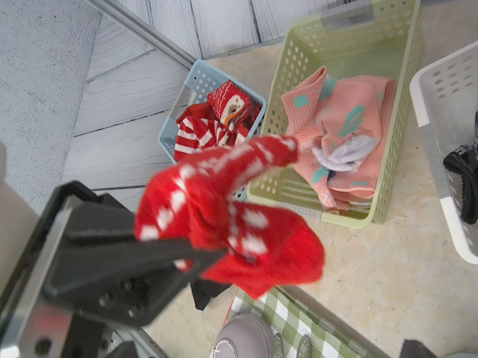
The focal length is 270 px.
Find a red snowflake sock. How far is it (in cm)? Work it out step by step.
Location: (274, 247)
Endpoints: (206, 150), (241, 287)
Size in the image = √((241 - 206)² + (287 - 150)²) = 141 px
Actual size ≈ 7.0 cm
Distance from the camera = focal length · actual size / size in the image = 270 · 7.0 / 141 = 13.4 cm
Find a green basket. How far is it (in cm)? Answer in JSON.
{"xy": [359, 38], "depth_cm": 43.1}
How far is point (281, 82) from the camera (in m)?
0.46
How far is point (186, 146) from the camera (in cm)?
56.7
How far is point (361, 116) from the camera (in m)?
0.36
